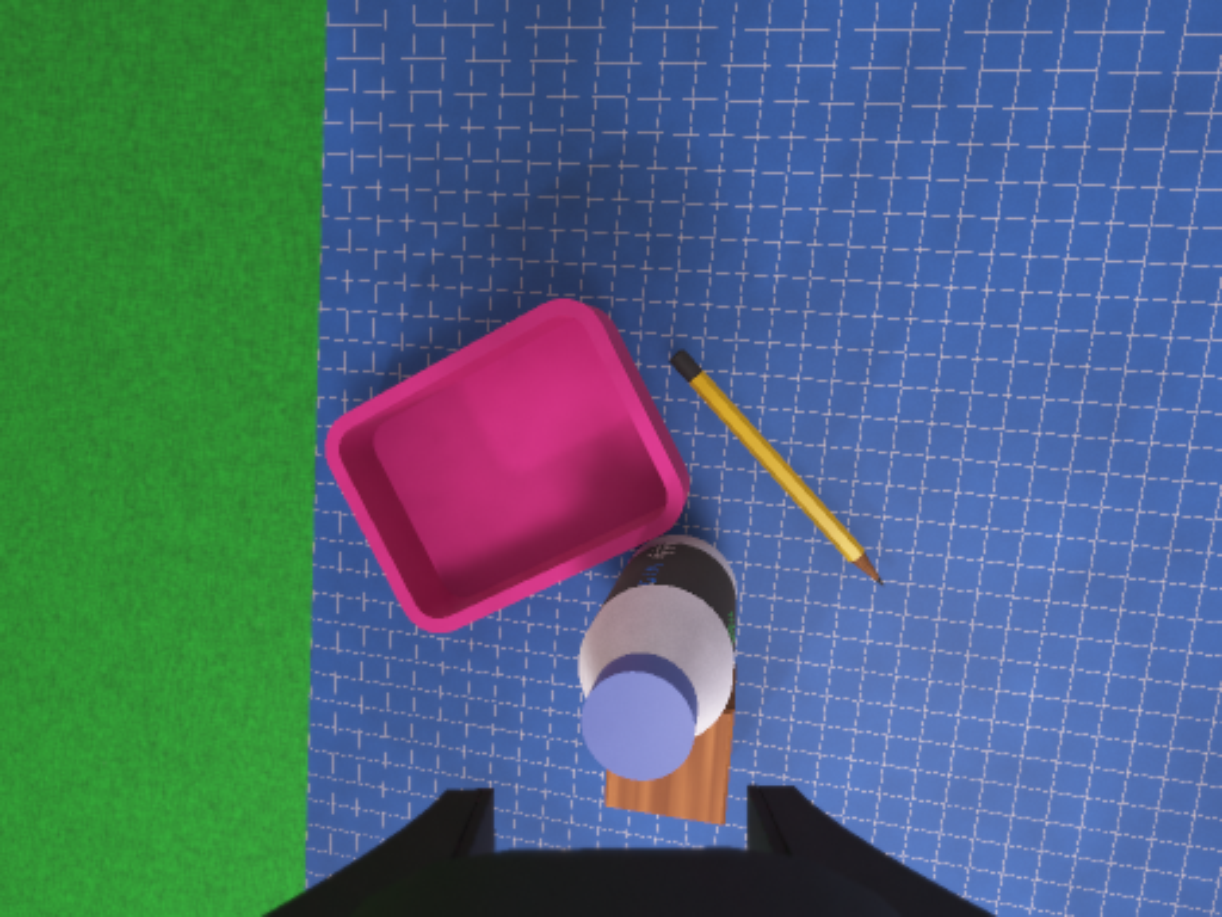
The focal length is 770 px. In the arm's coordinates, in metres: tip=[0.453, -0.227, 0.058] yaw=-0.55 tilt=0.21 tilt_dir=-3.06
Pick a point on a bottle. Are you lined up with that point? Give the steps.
Bottle: at (659, 657)
Spot straight below the gripper: (667, 651)
Gap right in the picture ≈ -0.001 m
Gap up in the picture ≈ 0.000 m
Picture right, in the arm's axes = (cos(yaw), sin(yaw)) = (cos(-0.55), sin(-0.55)) = (0.853, -0.523)
Picture up, in the arm's axes = (-sin(yaw), cos(yaw)) = (0.523, 0.853)
Move = gap right × picture right + gap up × picture up = -0.001 × (0.853, -0.523) + 0.000 × (0.523, 0.853) = (-0.001, 0.001) m
New position = tip + move = (0.453, -0.227) + (-0.001, 0.001) = (0.452, -0.226) m
Length of the move = √((-0.001)² + 0.001²) = 0.001 m
Lined up (within 0.02 m)? 0.001 < 0.02, so yes
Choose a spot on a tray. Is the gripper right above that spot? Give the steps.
Tray: at (509, 466)
Spot straight below the gripper: (667, 651)
Gap right in the picture ≈ -0.076 m
Gap up in the picture ≈ 0.038 m
Picture right, in the arm's axes = (cos(yaw), sin(yaw)) = (cos(-0.55), sin(-0.55)) = (0.853, -0.523)
Picture up, in the arm's axes = (-sin(yaw), cos(yaw)) = (0.523, 0.853)
Move = gap right × picture right + gap up × picture up = -0.076 × (0.853, -0.523) + 0.038 × (0.523, 0.853) = (-0.045, 0.072) m
New position = tip + move = (0.453, -0.227) + (-0.045, 0.072) = (0.408, -0.155) m
Length of the move = √((-0.045)² + 0.072²) = 0.085 m
Lined up (within 0.02 m)? 0.085 ≥ 0.02, so no
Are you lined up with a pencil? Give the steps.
Pencil: at (774, 462)
Spot straight below the gripper: (667, 651)
Gap right in the picture ≈ 0.032 m
Gap up in the picture ≈ 0.042 m
Picture right, in the arm's axes = (cos(yaw), sin(yaw)) = (cos(-0.55), sin(-0.55)) = (0.853, -0.523)
Picture up, in the arm's axes = (-sin(yaw), cos(yaw)) = (0.523, 0.853)
Move = gap right × picture right + gap up × picture up = 0.032 × (0.853, -0.523) + 0.042 × (0.523, 0.853) = (0.049, 0.019) m
New position = tip + move = (0.453, -0.227) + (0.049, 0.019) = (0.502, -0.208) m
Length of the move = √(0.049² + 0.019²) = 0.053 m
Lined up (within 0.02 m)? 0.053 ≥ 0.02, so no
